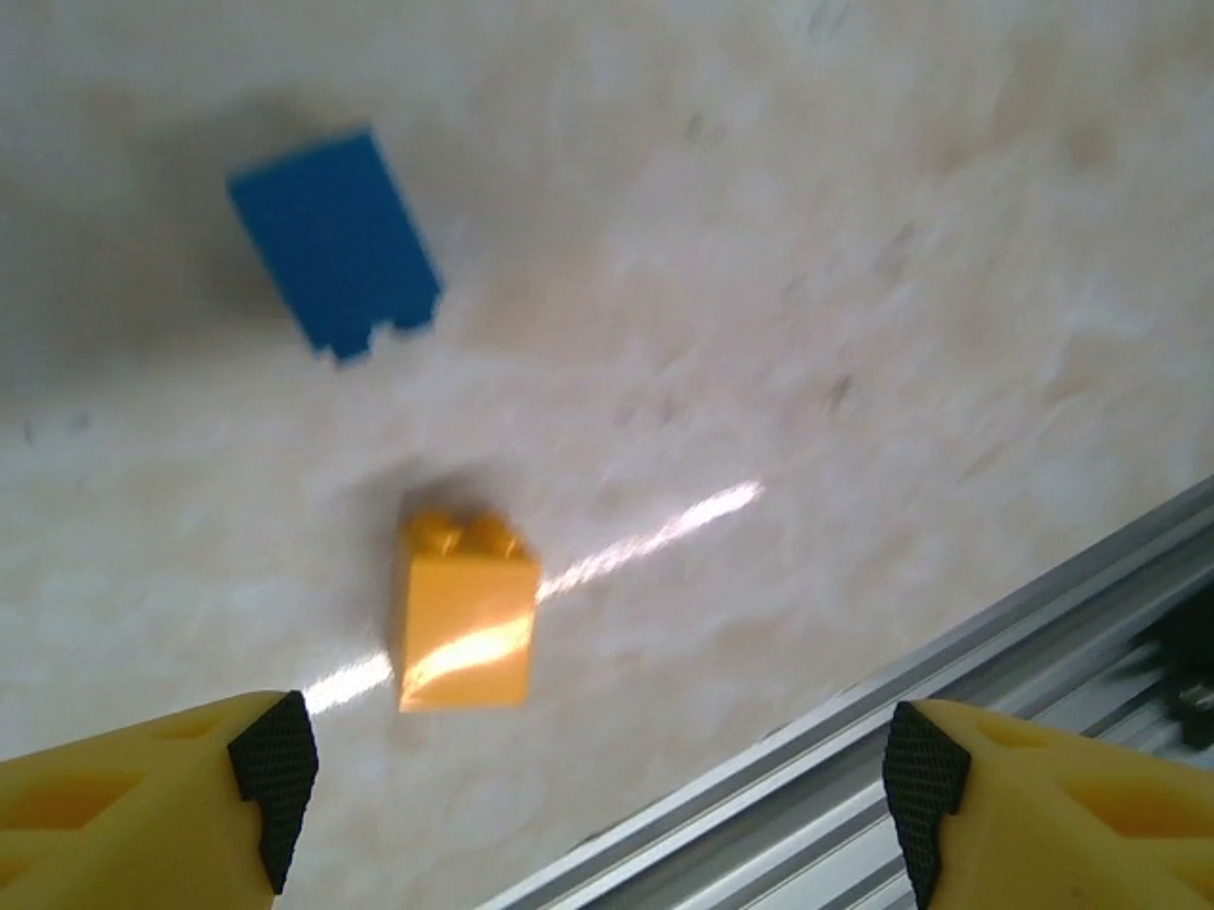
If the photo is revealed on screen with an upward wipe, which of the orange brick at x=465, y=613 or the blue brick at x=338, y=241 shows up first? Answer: the orange brick
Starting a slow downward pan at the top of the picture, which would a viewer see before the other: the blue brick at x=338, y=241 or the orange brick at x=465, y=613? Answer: the blue brick
